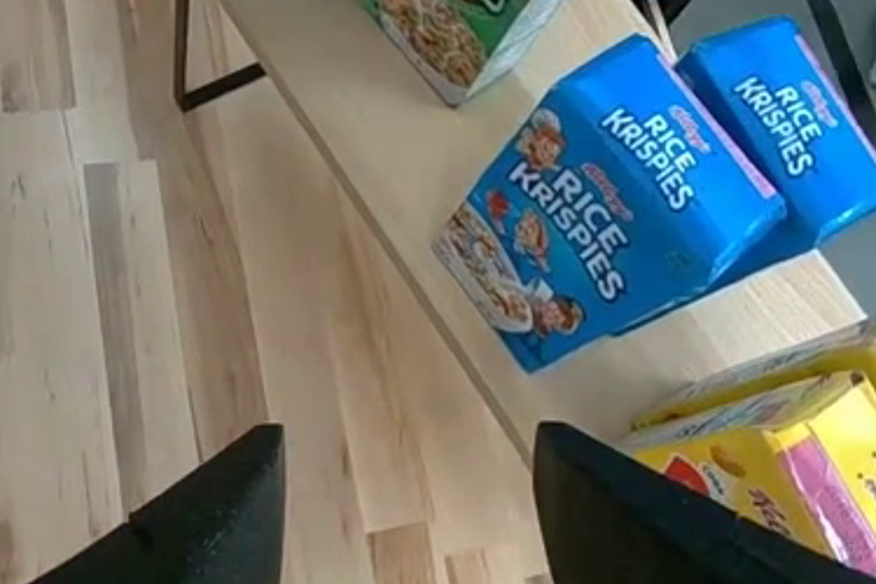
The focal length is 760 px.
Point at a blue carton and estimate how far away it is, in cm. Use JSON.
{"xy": [622, 204], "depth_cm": 22.9}
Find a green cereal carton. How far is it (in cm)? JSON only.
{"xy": [461, 8], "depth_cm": 31.3}
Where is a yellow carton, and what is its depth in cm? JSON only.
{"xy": [793, 454], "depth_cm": 20.6}
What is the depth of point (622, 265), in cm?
24.3
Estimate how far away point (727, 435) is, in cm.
22.1
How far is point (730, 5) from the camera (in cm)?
182.0
